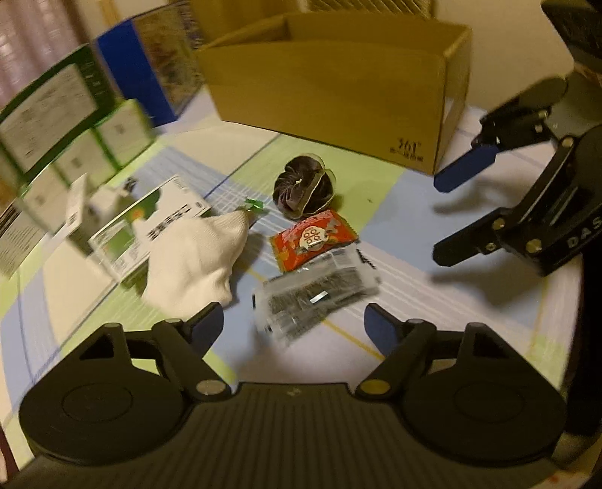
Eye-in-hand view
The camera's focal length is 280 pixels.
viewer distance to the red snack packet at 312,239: 22.5 cm
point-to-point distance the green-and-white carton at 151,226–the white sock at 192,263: 7.2 cm
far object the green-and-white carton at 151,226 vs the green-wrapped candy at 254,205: the green-wrapped candy
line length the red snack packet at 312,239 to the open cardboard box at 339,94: 15.2 cm
